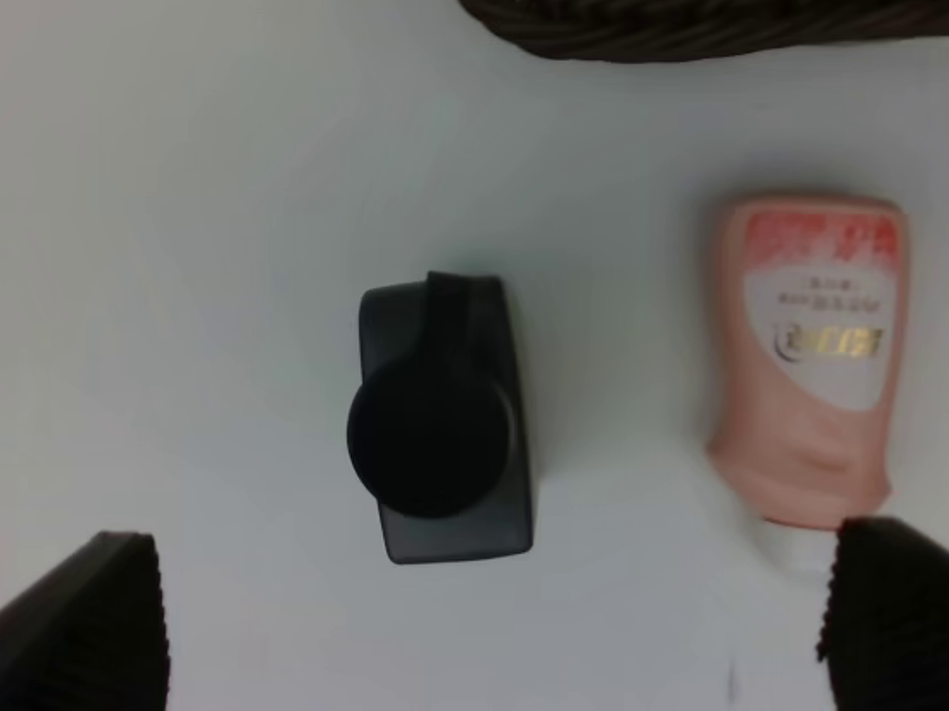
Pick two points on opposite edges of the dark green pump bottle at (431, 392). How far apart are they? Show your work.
Real size ≈ 6.4 cm
Opposite edges: (418, 281), (451, 561)
Size in the image = sqrt((451 - 418)^2 + (561 - 281)^2) = 282 px
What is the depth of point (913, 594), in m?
0.101
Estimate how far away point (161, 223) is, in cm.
34.2
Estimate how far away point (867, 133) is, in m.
0.324
